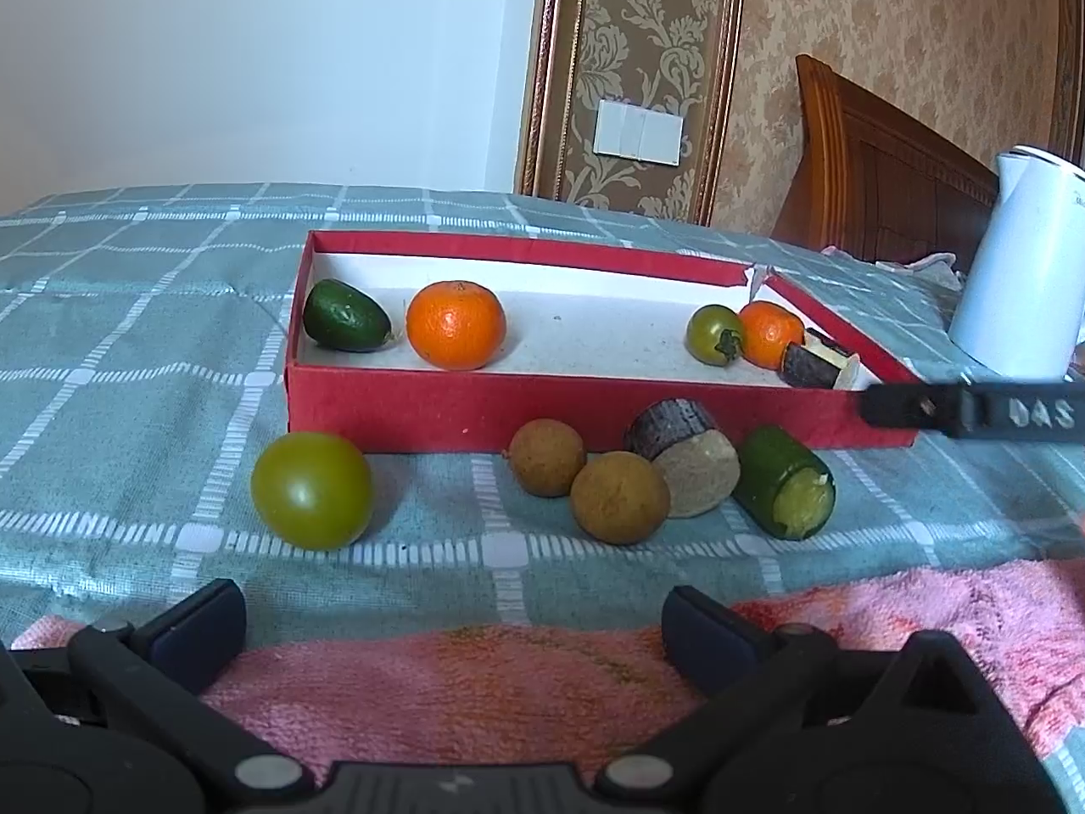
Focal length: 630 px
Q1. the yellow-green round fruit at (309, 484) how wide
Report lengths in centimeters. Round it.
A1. 3 cm

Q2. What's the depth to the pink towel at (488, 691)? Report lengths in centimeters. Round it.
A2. 12 cm

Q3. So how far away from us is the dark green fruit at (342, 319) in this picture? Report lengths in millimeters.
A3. 276 mm

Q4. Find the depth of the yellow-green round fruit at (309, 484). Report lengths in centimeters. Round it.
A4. 17 cm

